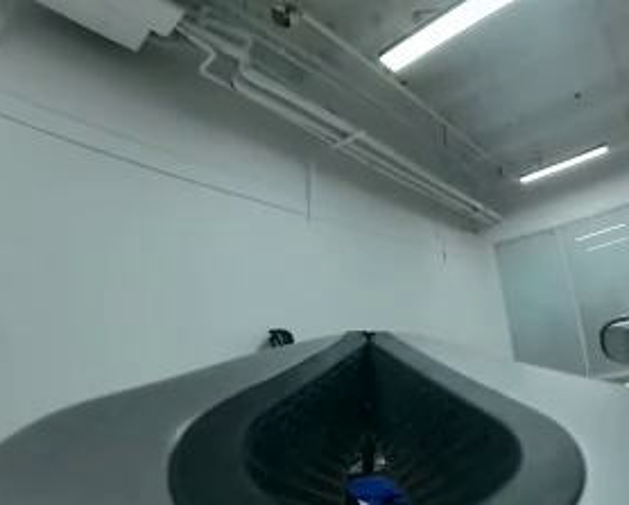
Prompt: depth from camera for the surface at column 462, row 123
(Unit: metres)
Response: About 5.832 m

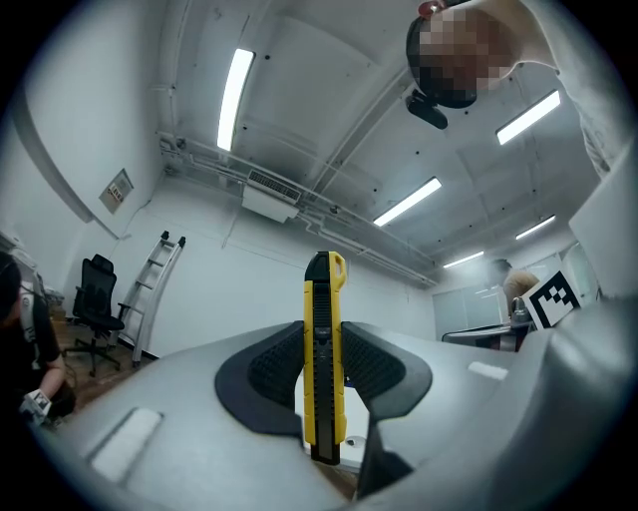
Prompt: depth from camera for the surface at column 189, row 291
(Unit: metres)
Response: About 2.543 m

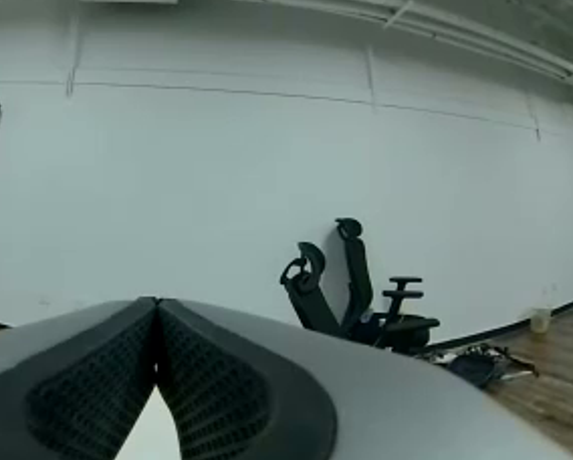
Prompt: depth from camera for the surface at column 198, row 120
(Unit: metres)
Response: About 3.140 m

